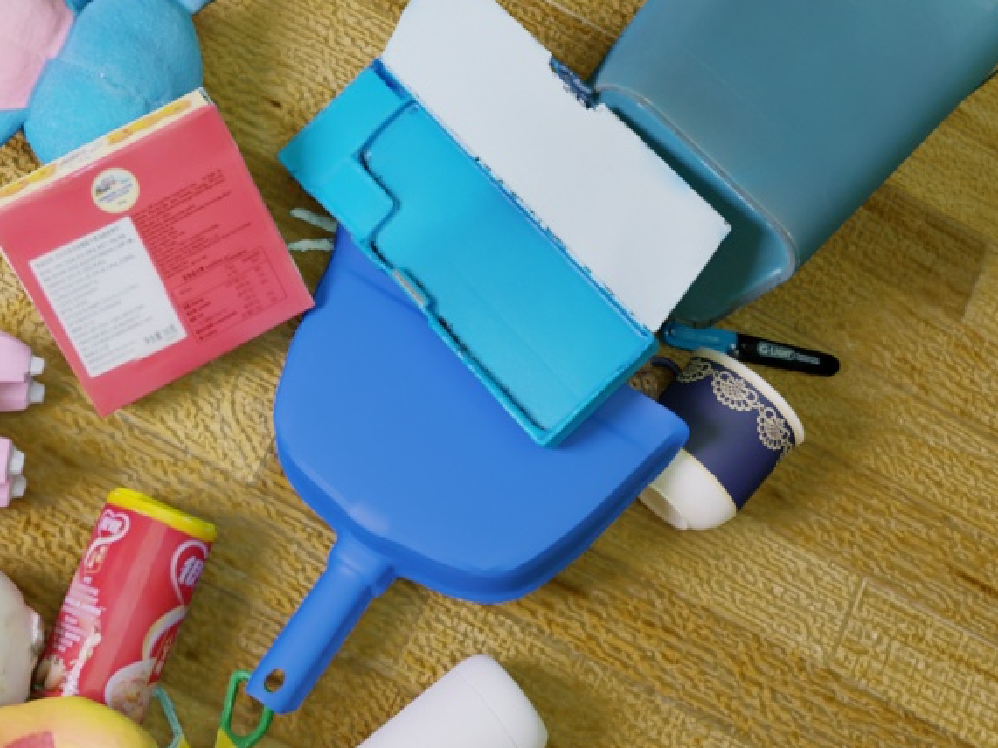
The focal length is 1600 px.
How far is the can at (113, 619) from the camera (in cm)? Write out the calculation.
Edge pixels: (166, 503), (88, 698)
True span across the view ~ 11.9 cm
Span in the image = sqrt((166 - 88)**2 + (698 - 503)**2) = 210 px
Distance = focal length * true span / span in the image = 1600 * 11.9 / 210 = 90.7 cm
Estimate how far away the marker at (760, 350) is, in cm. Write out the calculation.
Edge pixels: (661, 330), (839, 369)
True span across the view ~ 11.9 cm
Span in the image = sqrt((839 - 661)**2 + (369 - 330)**2) = 182 px
Distance = focal length * true span / span in the image = 1600 * 11.9 / 182 = 104.6 cm
